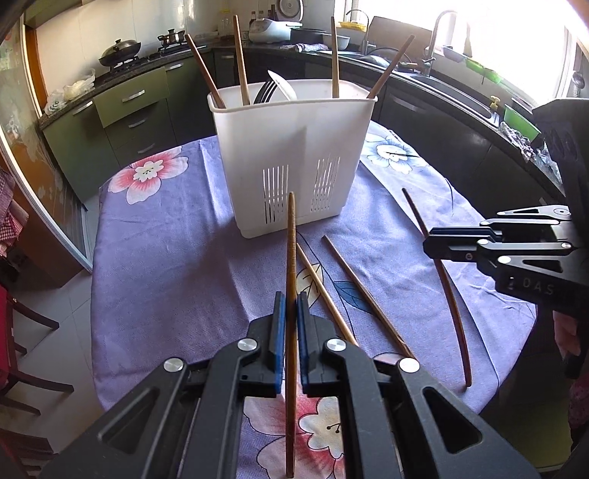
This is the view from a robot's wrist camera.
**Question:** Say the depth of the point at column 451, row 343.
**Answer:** Looks like 19.9 centimeters.

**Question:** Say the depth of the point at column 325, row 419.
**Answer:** Looks like 15.9 centimeters.

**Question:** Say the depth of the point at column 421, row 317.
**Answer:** Looks like 21.9 centimeters.

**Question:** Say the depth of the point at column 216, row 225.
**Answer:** Looks like 28.0 centimeters.

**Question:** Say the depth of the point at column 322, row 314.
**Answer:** Looks like 22.1 centimeters.

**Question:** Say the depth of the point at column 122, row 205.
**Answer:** Looks like 29.9 centimeters.

